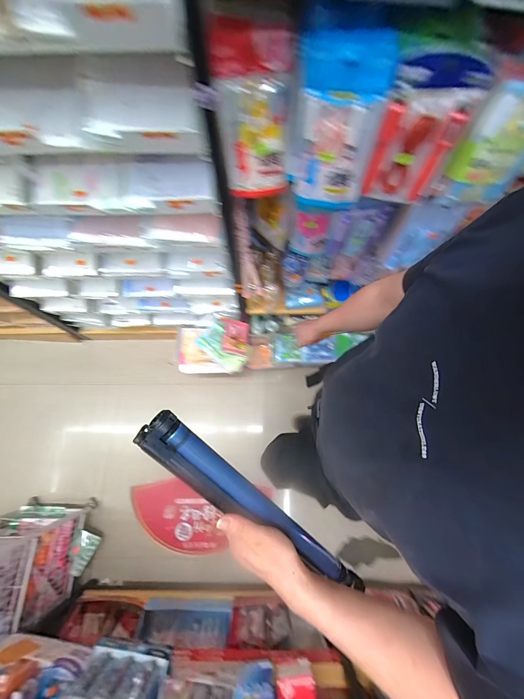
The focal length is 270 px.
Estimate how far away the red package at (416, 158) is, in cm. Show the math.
Edge pixels: (361, 195), (471, 112)
Real span ≈ 29.8 cm
Span in the image = √((471 − 361)² + (195 − 112)²) = 138 px
Distance from the camera = focal length × real span / span in the image = 270 × 29.8 / 138 = 58.3 cm
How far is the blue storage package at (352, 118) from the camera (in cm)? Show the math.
Edge pixels: (351, 30), (337, 208)
Real span ≈ 38.1 cm
Span in the image = √((351 − 337)² + (208 − 30)²) = 179 px
Distance from the camera = focal length × real span / span in the image = 270 × 38.1 / 179 = 57.5 cm
